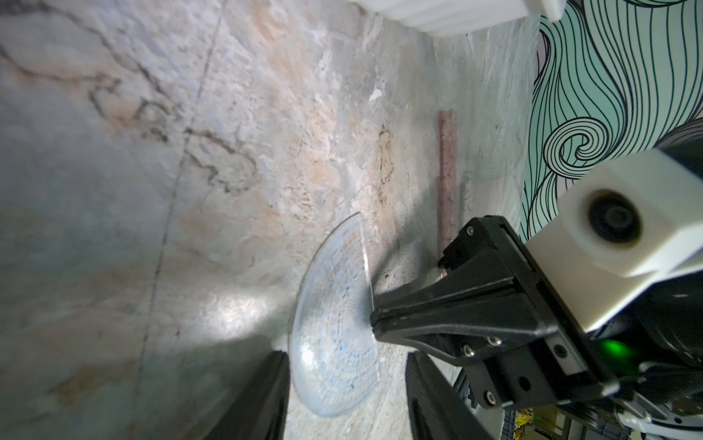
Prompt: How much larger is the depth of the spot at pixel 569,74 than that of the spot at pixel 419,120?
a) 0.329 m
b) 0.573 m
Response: a)

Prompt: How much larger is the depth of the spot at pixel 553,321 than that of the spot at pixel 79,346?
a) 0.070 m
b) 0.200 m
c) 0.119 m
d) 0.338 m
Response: a)

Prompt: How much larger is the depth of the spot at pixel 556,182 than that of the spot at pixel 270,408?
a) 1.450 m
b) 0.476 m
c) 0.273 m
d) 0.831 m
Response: b)

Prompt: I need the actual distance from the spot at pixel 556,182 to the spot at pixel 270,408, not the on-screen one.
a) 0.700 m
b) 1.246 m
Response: a)

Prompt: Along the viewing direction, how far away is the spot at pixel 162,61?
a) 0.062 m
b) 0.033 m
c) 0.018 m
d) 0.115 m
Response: a)

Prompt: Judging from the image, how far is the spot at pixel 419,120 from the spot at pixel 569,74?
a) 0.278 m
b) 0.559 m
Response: b)

